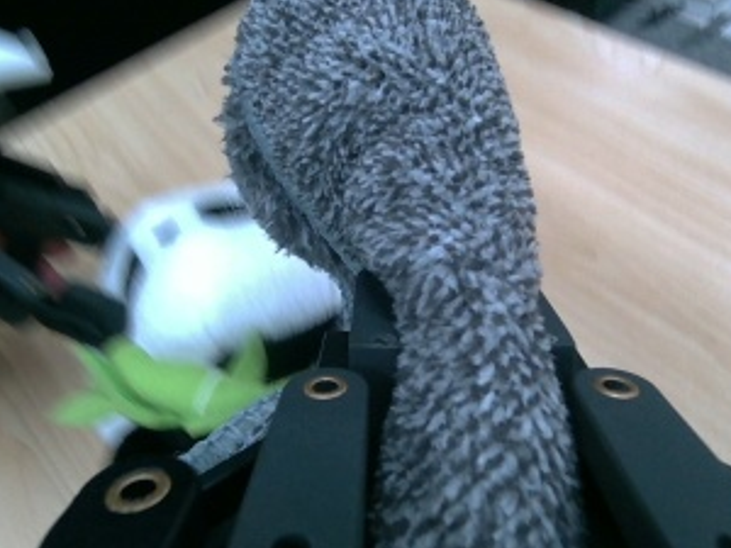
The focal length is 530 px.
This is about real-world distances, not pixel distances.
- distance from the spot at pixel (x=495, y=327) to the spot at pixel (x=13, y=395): 31 cm
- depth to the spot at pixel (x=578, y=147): 33 cm
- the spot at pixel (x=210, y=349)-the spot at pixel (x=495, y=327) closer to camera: the spot at pixel (x=495, y=327)
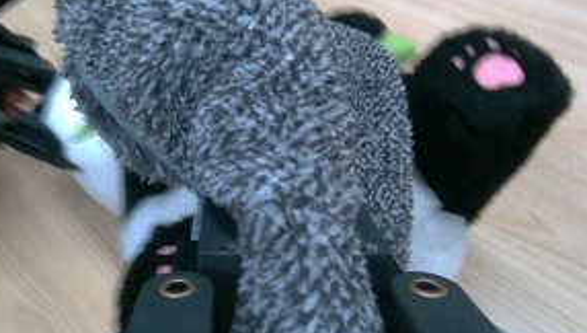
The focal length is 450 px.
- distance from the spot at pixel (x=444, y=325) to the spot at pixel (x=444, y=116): 8 cm
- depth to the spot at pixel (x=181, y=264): 8 cm
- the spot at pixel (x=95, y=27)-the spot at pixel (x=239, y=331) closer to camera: the spot at pixel (x=239, y=331)
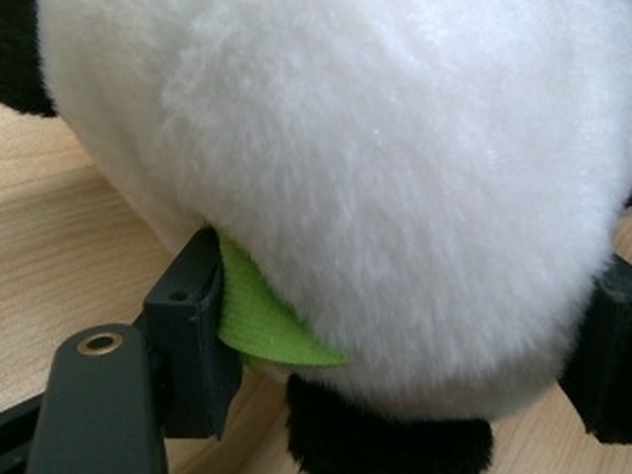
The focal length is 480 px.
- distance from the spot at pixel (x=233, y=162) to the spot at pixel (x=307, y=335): 3 cm
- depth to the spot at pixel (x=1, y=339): 11 cm
